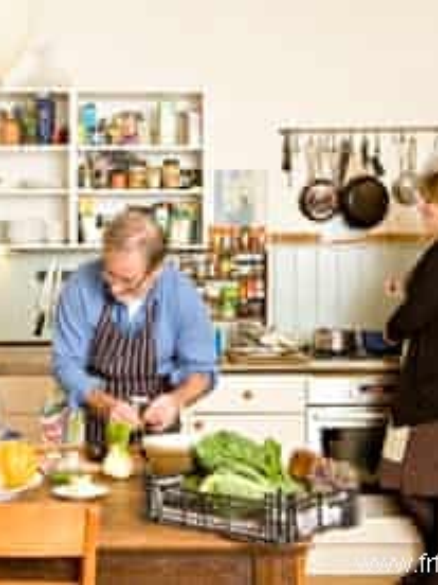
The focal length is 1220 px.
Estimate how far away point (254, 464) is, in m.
2.477
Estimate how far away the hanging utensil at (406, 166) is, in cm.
553.9
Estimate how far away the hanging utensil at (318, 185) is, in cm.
555.1
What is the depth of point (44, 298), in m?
5.586
